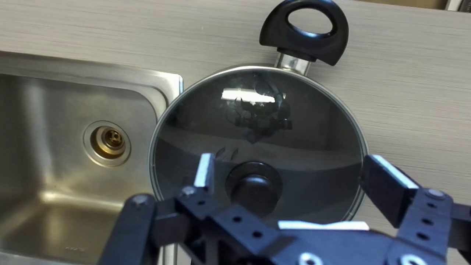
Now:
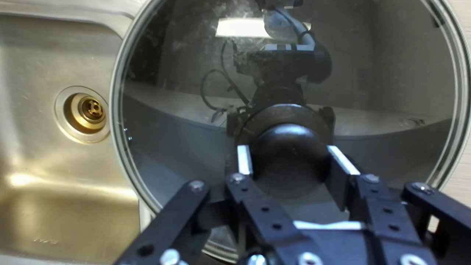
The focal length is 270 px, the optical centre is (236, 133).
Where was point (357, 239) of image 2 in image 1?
on the gripper
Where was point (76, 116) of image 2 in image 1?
[100, 143]
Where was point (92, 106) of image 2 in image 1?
[113, 135]
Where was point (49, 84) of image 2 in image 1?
[81, 119]
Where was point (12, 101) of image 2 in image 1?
[49, 131]
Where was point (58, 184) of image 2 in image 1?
[82, 200]
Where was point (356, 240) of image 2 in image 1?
on the gripper
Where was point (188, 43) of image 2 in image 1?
[199, 122]
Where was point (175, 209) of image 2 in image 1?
on the gripper
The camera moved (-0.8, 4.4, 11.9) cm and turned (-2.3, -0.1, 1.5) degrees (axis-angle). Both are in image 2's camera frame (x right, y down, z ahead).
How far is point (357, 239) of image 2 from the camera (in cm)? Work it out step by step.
Same point in image 1: it moves with the camera, so can't triangulate
Depth by eye ≈ 9.1 cm
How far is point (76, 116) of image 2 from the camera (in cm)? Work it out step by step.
Same point in image 1: (100, 143)
Lens distortion: small
Without the rotation = (100, 143) rotated by (2.3, 0.1, -1.5) degrees = (101, 136)
Shift in x = 101 − 76 = 25 px
Pixels from centre = 101 − 236 = -135 px
Depth = (focal length × move right − pixels from centre × move ahead) / shift = (270 × (-0.8) − (-135) × 11.9) / 25 = (-216 − (-1606.5)) / 25 = 1390.5 / 25 = 55.6 cm
